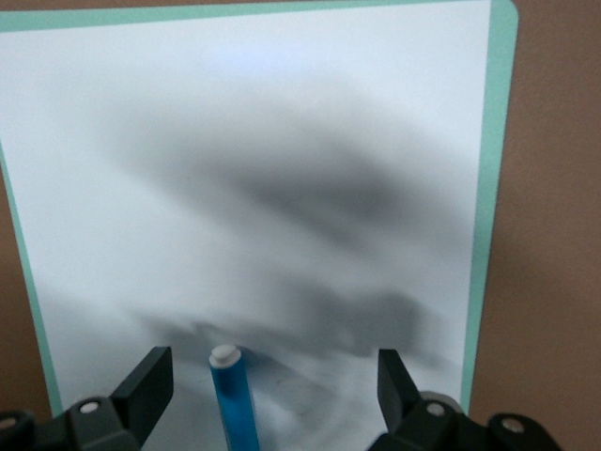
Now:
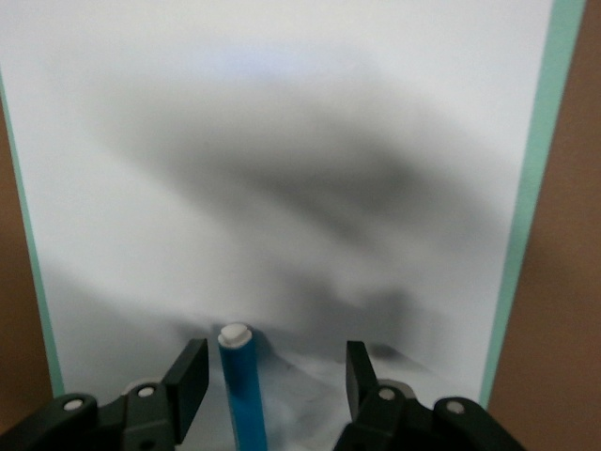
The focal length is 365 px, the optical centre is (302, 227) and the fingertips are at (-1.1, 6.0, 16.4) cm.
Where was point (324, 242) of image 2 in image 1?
[318, 249]
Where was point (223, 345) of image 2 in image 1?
[213, 365]
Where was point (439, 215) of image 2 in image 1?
[421, 221]
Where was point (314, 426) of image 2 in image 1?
[309, 428]
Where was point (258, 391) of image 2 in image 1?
[250, 401]
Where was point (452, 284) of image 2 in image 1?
[435, 284]
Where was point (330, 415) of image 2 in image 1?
[325, 417]
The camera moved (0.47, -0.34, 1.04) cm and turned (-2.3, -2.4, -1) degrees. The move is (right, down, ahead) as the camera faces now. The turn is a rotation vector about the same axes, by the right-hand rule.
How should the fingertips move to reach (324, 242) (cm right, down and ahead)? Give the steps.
In image 1: (318, 249)
Lens distortion: small
Without the rotation = (318, 249) rotated by (2.3, 2.4, 1) degrees = (333, 235)
Parallax in x = 333 - 324 = 9 px, too small to triangulate
Depth: about 15.5 cm
Right of the camera = (x - centre x) * depth / focal length = (324 - 302) * 15.5 / 365 = 0.9 cm
Down from the camera = (y - centre y) * depth / focal length = (242 - 227) * 15.5 / 365 = 0.6 cm
From the fingertips = (right, down, depth) - fingertips = (0.9, 0.6, 15.5) - (-1.1, 6.0, 16.4) = (2.0, -5.4, -0.9) cm
Is that point where the fingertips would close? no
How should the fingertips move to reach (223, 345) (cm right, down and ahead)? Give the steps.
In image 1: (213, 365)
Lens distortion: small
Without the rotation = (213, 365) rotated by (2.3, 2.4, 1) degrees = (228, 346)
Parallax in x = 228 - 223 = 5 px, too small to triangulate
Depth: about 16.0 cm
Right of the camera = (x - centre x) * depth / focal length = (223 - 302) * 16.0 / 365 = -3.5 cm
Down from the camera = (y - centre y) * depth / focal length = (345 - 227) * 16.0 / 365 = 5.2 cm
From the fingertips = (right, down, depth) - fingertips = (-3.5, 5.2, 16.0) - (-1.1, 6.0, 16.4) = (-2.4, -0.8, -0.4) cm
Is that point where the fingertips would close? maybe
